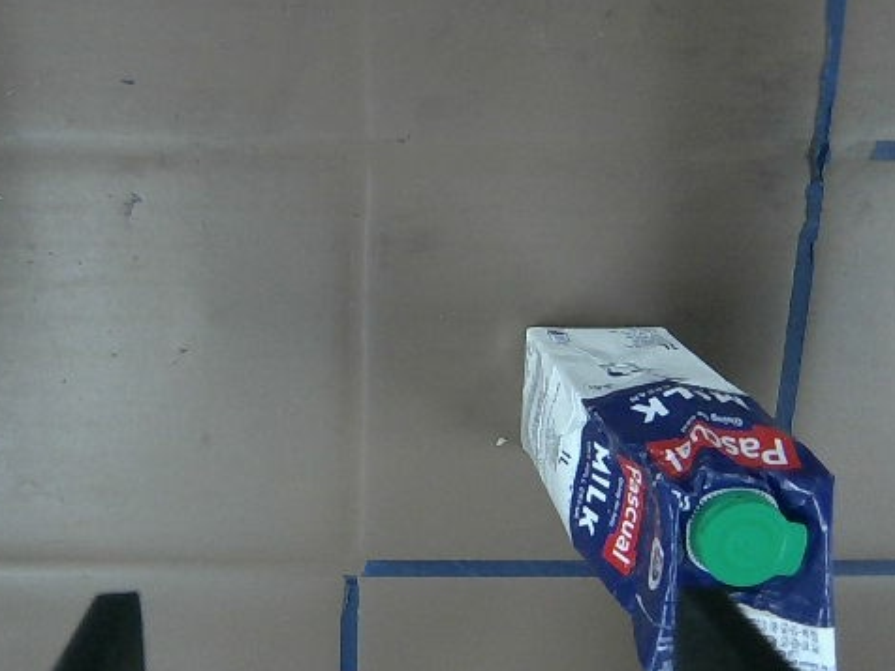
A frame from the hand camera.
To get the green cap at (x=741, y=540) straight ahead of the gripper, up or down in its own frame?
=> down
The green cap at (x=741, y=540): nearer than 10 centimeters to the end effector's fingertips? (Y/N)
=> N
